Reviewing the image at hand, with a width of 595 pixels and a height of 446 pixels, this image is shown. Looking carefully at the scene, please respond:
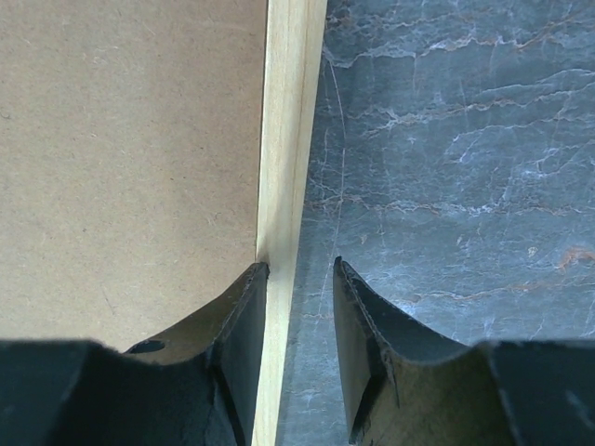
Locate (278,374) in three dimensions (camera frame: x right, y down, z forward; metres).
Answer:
(-0.009, 0.071, 0.189)

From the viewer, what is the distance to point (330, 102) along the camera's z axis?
13.3 cm

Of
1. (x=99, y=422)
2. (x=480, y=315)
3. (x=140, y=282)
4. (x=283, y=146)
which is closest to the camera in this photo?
(x=99, y=422)

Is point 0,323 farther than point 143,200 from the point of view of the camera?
Yes

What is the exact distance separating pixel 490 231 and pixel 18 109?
17.5 cm

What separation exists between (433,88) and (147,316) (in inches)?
5.81

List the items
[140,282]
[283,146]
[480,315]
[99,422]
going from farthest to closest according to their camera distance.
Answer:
[480,315]
[140,282]
[283,146]
[99,422]

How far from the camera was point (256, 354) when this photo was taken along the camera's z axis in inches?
4.80

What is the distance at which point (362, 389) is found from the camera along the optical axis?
0.083m

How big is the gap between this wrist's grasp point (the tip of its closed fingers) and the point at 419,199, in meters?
0.054

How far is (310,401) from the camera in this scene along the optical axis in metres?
0.227

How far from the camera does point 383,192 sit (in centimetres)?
15.2

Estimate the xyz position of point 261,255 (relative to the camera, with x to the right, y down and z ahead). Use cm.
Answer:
(-1.4, 1.2, 15.5)

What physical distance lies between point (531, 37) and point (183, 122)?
0.112m

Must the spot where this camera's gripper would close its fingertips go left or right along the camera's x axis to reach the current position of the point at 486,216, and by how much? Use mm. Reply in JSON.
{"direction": "right", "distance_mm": 75}

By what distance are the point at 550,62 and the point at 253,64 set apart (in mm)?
94

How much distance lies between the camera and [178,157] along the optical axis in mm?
137

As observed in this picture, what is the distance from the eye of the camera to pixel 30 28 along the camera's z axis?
115mm

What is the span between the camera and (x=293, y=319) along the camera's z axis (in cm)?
19.0

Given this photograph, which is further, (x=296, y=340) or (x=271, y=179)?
(x=296, y=340)

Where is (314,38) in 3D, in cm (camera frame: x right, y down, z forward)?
(0.5, -5.2, 11.3)

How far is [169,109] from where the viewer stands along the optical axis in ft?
0.420

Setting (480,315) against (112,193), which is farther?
(480,315)

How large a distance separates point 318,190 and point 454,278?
7.5cm

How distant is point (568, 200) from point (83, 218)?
0.608ft

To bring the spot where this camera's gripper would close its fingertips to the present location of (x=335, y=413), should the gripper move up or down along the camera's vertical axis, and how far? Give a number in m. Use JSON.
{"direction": "down", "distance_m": 0.093}

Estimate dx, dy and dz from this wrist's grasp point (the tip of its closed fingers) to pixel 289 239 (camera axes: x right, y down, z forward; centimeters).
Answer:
(-0.3, -1.1, -0.1)
